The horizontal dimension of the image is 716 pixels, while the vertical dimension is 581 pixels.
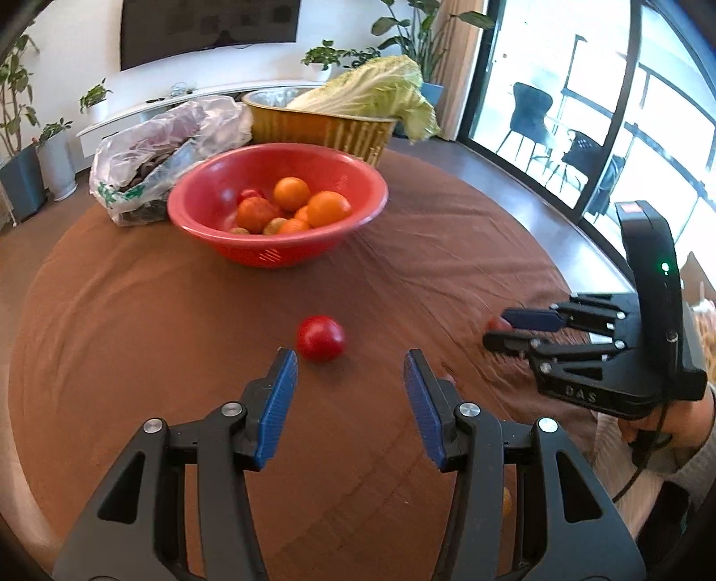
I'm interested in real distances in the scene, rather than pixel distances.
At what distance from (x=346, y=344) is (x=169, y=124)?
0.433m

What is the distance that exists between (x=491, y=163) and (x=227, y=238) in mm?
2765

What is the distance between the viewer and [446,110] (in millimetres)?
2127

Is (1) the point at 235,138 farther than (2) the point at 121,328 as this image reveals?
Yes

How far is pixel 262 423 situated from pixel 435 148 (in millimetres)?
2541

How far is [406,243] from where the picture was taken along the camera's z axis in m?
0.277

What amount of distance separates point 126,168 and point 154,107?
5.581ft

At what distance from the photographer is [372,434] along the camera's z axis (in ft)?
0.479

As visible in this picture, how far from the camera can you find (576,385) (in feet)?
0.339

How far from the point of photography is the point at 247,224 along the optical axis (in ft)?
0.763

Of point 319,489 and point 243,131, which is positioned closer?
point 319,489

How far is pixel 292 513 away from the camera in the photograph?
0.352ft

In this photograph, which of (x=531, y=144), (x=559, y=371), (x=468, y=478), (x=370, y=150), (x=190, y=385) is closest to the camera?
(x=468, y=478)

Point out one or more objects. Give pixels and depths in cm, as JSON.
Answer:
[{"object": "napa cabbage", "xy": [372, 94], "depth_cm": 28.5}, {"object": "gold basin", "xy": [313, 128], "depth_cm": 28.7}, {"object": "round red tomato", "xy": [320, 338], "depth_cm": 16.2}, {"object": "red bowl", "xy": [215, 233], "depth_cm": 16.6}]

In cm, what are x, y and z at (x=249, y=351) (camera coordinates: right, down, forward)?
(-6.7, 4.4, 17.4)

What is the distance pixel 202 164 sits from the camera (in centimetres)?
23.7

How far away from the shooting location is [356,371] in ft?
0.573

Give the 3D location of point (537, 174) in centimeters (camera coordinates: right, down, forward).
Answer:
(179.3, -106.9, 203.6)
